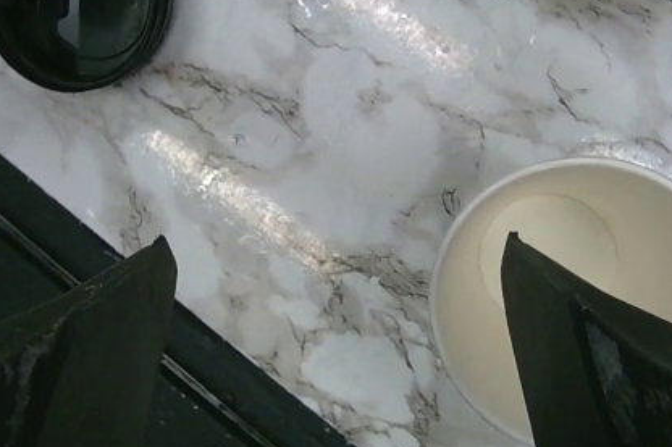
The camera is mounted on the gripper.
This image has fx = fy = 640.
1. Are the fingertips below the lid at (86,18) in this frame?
yes
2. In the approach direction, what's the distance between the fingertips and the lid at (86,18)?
approximately 0.185 metres
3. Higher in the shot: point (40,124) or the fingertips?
point (40,124)
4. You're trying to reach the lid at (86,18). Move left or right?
left
